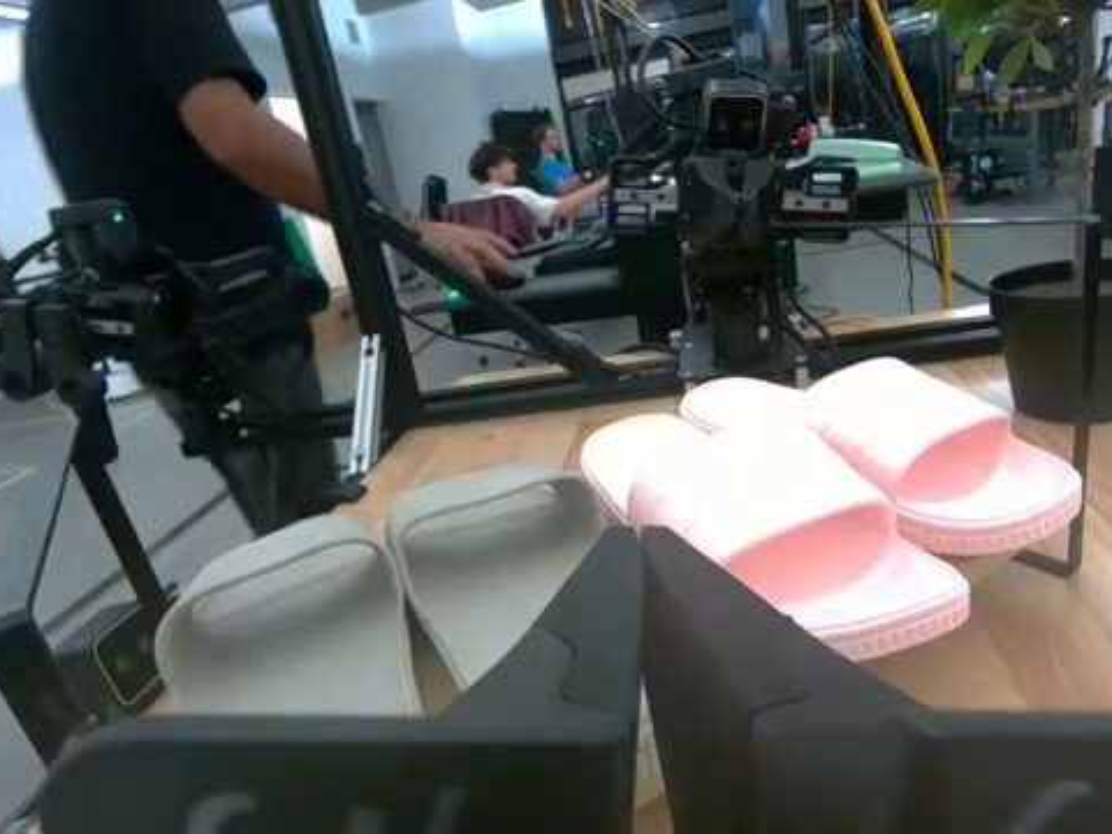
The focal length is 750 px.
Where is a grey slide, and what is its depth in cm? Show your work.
Pixel: (281, 640)
Endpoints: (167, 615), (404, 615)
Span in pixels = 404 − 167 = 237 px
Real span ≈ 9.4 cm
Depth = focal length × real span / span in pixels = 750 × 9.4 / 237 = 29.7 cm
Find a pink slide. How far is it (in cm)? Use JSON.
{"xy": [754, 494], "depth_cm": 31.8}
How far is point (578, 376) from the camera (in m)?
0.778
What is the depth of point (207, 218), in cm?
94.0
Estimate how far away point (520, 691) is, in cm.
6.0
